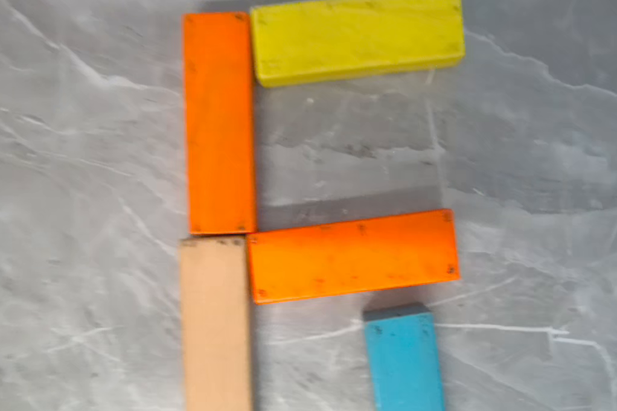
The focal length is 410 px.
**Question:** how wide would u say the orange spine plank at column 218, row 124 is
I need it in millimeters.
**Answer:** Roughly 30 mm.

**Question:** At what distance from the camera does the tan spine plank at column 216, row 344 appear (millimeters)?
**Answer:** It's about 179 mm away.

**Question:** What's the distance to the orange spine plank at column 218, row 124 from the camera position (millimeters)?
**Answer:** I'd say 178 mm.

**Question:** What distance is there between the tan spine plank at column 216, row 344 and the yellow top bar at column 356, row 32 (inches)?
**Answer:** I'd say 5.5 in.

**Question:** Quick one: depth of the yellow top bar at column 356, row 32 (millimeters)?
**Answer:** Roughly 175 mm.

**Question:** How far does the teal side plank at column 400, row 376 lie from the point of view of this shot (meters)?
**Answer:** Its depth is about 0.178 m.

